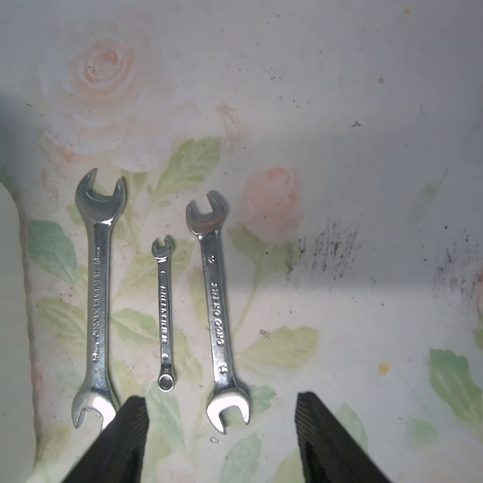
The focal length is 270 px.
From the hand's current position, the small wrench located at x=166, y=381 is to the left.
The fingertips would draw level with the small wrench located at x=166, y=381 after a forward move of 7cm.
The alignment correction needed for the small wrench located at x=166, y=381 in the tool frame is 3cm left and 8cm down.
